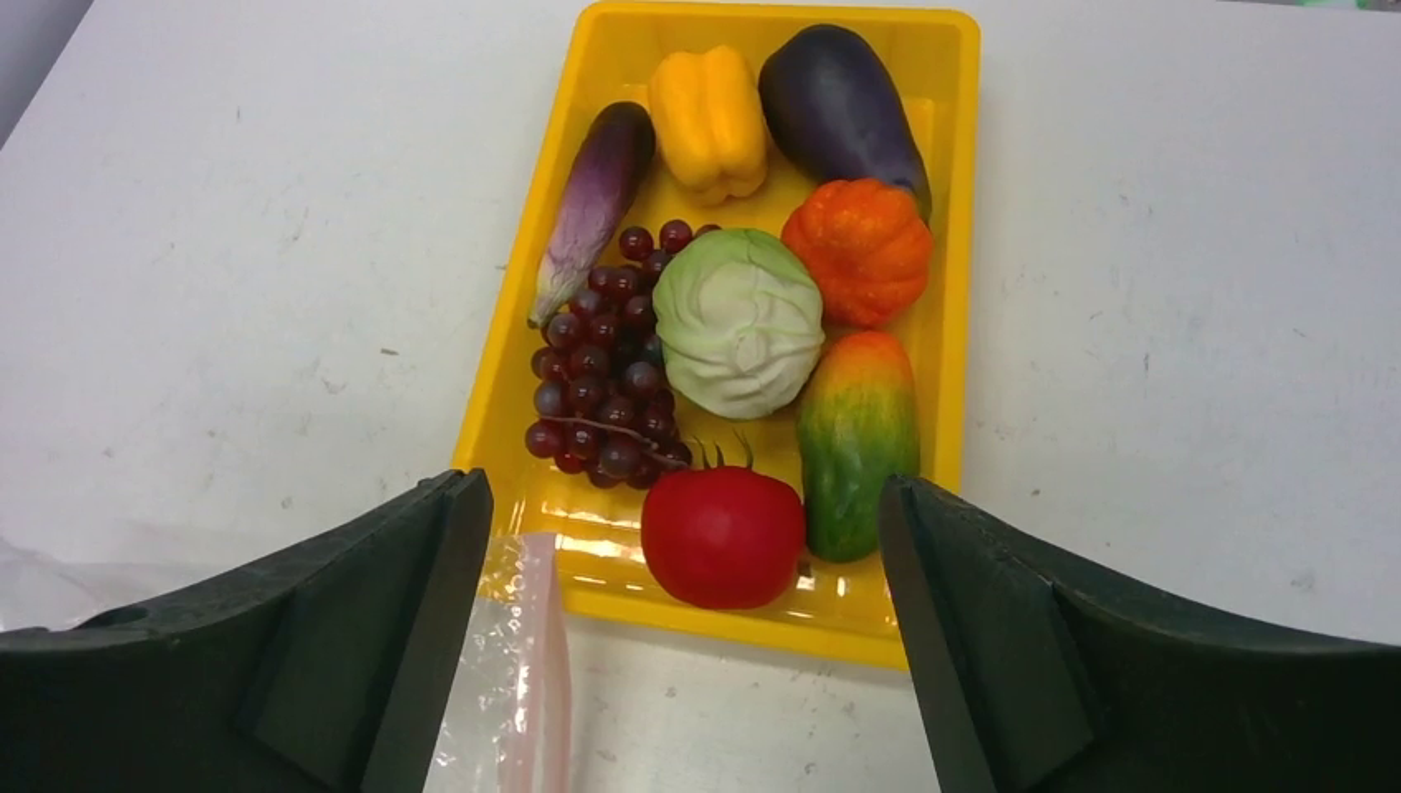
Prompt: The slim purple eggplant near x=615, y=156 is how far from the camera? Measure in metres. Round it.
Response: ~0.43 metres

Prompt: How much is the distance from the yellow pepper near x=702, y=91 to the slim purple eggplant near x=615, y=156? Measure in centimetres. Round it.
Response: ~6 centimetres

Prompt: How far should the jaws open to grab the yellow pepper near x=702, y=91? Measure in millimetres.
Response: ~63 millimetres

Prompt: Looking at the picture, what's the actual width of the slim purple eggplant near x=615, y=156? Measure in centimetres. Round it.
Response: ~3 centimetres

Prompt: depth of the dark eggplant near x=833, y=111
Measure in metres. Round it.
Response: ~0.41 metres

